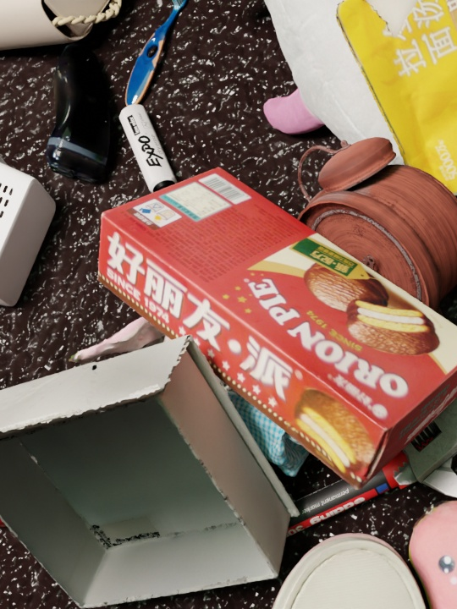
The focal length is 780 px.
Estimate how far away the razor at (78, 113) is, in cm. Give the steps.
Edge pixels: (88, 50), (74, 179)
Real span across the line of sight ~ 11.8 cm
Span in the image = sqrt((88 - 74)**2 + (179 - 50)**2) = 130 px
Depth = focal length * real span / span in the image = 780 * 11.8 / 130 = 70.8 cm
